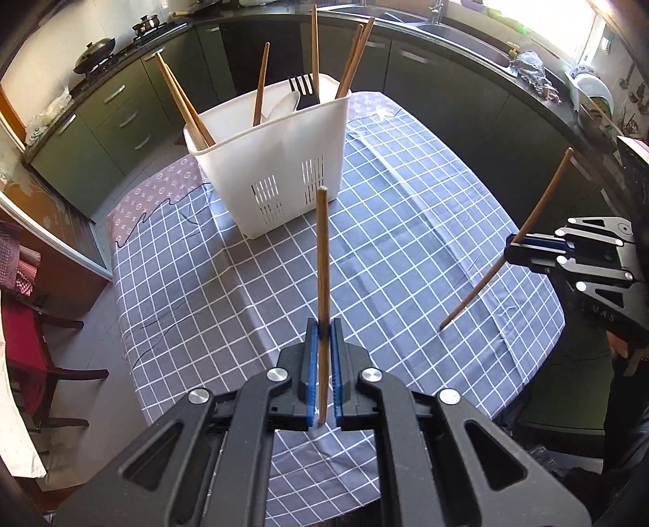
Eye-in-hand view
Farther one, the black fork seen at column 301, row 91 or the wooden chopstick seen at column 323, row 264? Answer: black fork
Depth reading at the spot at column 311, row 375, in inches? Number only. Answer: 3.2
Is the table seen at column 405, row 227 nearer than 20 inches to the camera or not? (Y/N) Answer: Y
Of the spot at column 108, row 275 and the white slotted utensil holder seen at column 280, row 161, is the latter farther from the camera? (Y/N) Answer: N
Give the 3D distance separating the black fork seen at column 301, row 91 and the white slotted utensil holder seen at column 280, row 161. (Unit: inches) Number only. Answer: 3.2
